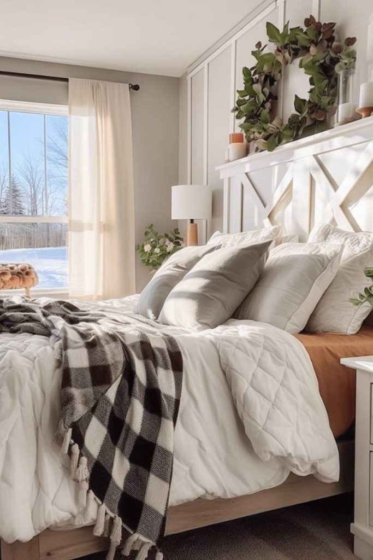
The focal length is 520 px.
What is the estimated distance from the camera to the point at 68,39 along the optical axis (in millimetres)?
4102

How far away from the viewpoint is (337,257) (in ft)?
6.78

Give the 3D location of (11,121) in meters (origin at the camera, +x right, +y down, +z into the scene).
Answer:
(-1.58, -1.43, 4.65)

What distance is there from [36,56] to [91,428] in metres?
4.00

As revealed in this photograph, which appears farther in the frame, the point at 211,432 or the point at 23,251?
the point at 23,251

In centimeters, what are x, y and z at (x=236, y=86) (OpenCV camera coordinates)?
(37, -146, 389)

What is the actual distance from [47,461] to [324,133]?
6.71 ft

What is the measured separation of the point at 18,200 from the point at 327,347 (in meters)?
3.68

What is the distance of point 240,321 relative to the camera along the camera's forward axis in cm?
205

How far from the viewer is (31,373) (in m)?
1.42

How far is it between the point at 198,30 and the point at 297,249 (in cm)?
243

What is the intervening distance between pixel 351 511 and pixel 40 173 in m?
3.90

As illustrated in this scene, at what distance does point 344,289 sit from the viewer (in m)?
2.06

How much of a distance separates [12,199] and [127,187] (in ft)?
3.43

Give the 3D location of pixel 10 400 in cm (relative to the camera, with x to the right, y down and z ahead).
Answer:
(-47, 32, 137)

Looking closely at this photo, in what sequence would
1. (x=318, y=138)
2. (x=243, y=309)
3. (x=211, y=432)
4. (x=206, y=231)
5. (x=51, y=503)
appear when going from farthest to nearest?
(x=206, y=231)
(x=318, y=138)
(x=243, y=309)
(x=211, y=432)
(x=51, y=503)

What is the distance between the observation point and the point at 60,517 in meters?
1.34

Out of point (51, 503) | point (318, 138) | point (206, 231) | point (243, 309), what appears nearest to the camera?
point (51, 503)

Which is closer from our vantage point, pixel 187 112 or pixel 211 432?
pixel 211 432

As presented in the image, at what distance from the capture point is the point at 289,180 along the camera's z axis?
118 inches

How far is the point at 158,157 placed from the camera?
4.98 metres

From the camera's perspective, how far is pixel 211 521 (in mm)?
1638
